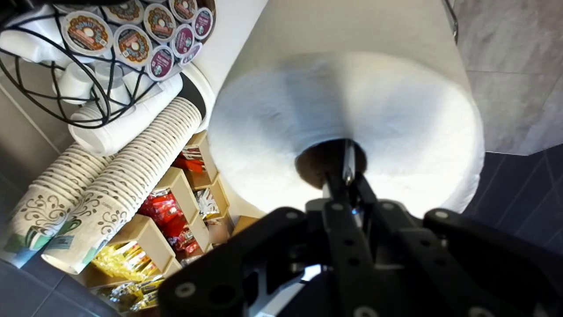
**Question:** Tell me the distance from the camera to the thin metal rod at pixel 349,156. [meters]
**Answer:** 0.158

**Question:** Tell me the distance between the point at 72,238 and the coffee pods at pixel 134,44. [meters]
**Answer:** 0.345

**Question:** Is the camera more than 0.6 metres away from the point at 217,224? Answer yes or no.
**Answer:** Yes.

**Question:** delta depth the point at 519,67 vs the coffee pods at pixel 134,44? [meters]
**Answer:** 0.951

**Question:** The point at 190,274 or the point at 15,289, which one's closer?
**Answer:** point at 190,274

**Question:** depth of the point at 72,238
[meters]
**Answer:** 0.536

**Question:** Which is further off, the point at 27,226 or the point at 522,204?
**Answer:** point at 522,204

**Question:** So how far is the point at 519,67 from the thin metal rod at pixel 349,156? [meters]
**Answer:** 1.590

